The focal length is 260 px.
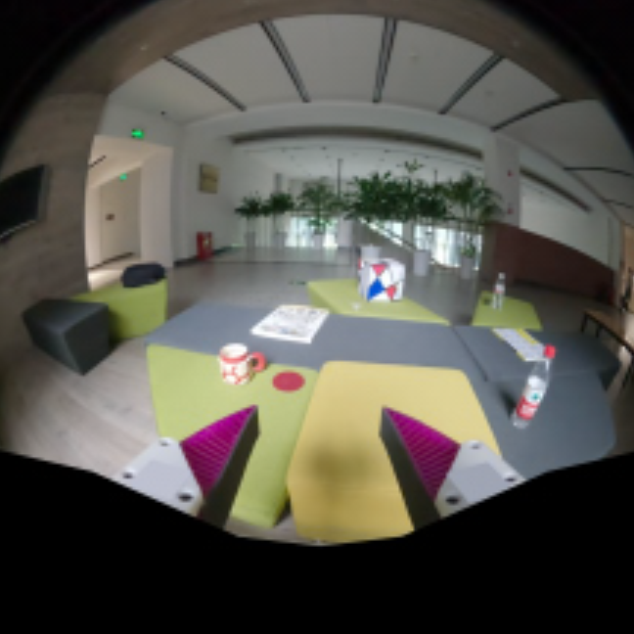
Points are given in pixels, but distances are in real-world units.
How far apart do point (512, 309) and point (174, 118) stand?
5.66 metres

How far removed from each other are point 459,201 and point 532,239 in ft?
7.09

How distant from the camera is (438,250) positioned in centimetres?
671.8

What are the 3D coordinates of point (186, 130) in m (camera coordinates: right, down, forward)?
(-2.622, -3.690, 3.531)

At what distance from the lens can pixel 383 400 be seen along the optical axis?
588mm

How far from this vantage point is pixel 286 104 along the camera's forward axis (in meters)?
3.27

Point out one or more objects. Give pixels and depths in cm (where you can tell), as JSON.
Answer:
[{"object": "grey tabletop", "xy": [432, 353], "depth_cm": 88.2}, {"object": "bottle", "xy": [532, 391]}, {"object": "red coaster", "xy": [289, 380], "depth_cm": 71.9}, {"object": "red-white cup", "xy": [236, 362], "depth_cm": 65.8}]

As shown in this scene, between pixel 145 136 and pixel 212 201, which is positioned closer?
pixel 145 136

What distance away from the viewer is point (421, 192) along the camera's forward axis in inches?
144.69

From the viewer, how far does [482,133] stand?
3170 millimetres

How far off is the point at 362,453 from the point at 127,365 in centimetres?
165.8

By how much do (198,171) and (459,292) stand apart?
533.5 cm

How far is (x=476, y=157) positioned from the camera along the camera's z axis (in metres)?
4.57

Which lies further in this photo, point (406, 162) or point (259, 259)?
point (259, 259)

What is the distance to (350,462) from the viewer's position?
41.9cm

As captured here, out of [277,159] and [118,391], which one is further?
[277,159]

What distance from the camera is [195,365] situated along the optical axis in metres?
0.77

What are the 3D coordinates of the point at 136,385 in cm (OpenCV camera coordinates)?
(-106.7, 41.1, 119.2)
